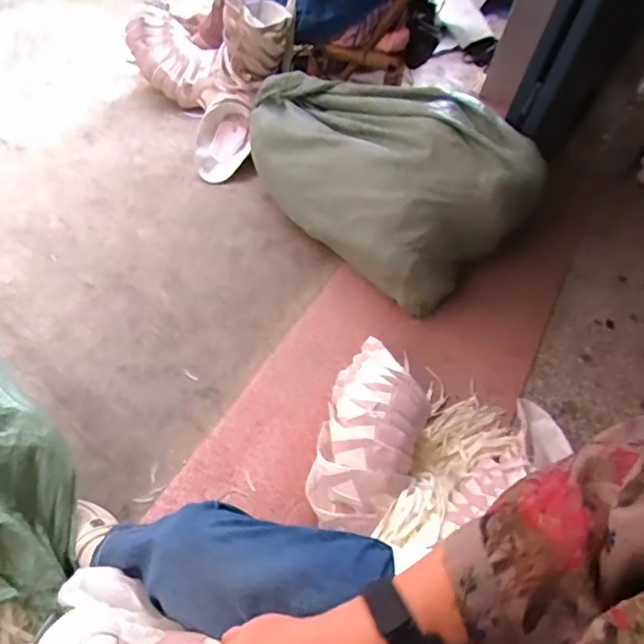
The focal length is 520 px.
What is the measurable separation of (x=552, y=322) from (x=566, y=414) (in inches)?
9.59

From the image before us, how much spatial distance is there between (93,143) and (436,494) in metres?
1.419

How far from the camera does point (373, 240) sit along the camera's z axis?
1173 mm

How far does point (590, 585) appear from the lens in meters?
0.287

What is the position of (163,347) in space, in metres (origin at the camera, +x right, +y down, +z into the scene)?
(-0.344, 0.056, 1.123)

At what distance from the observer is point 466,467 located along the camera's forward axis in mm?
952

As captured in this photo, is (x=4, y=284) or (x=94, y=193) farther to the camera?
(x=94, y=193)

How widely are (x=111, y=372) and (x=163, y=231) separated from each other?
45.0 cm

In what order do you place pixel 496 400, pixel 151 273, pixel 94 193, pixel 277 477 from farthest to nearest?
pixel 94 193 > pixel 151 273 > pixel 496 400 > pixel 277 477

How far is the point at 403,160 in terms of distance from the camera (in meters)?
1.119

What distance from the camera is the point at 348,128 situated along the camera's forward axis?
4.076 ft

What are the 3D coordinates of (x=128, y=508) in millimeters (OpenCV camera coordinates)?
(-338, 326, 902)

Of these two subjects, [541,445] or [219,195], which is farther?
[219,195]

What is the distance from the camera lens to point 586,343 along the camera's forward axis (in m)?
1.258

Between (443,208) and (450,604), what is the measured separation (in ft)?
2.965

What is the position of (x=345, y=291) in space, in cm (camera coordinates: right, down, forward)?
(5.7, -7.4, 124.2)

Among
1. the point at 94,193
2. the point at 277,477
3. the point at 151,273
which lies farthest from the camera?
the point at 94,193

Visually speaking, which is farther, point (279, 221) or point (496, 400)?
point (279, 221)

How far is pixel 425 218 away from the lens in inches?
43.77

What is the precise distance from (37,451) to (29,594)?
188 millimetres

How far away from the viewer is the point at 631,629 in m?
0.257

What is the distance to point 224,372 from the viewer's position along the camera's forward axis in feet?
3.675

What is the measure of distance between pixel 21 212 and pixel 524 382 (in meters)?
1.336
